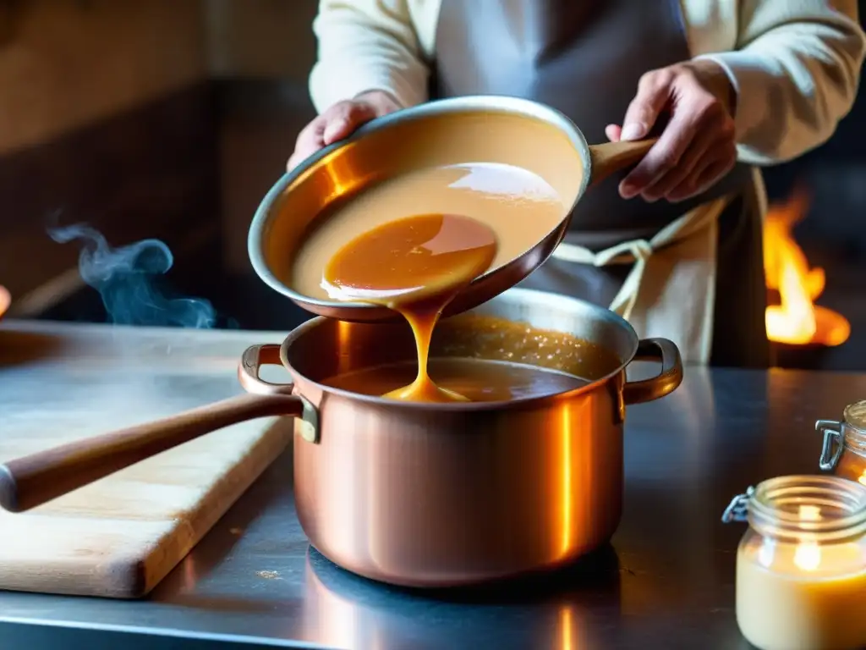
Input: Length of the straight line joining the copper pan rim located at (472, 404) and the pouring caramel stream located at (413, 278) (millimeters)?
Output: Approximately 150 mm.
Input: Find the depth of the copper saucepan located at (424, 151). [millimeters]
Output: It's about 1178 mm away.
